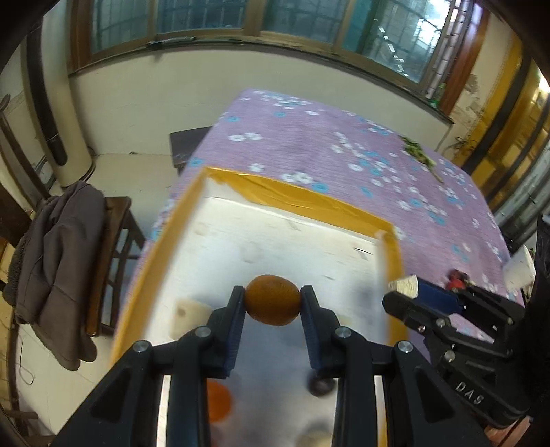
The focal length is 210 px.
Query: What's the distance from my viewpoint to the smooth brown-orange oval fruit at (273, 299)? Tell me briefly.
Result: Close to 10.3 cm.
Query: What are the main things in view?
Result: In view are black gripper fingers, a round brown-orange item, a white container with an orange-yellow rim, a table with a cloth, another black robot arm, a chair with a dark garment on it, and windows.
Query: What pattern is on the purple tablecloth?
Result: White and blue flowers
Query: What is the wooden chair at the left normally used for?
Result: It is normally used for sitting on.
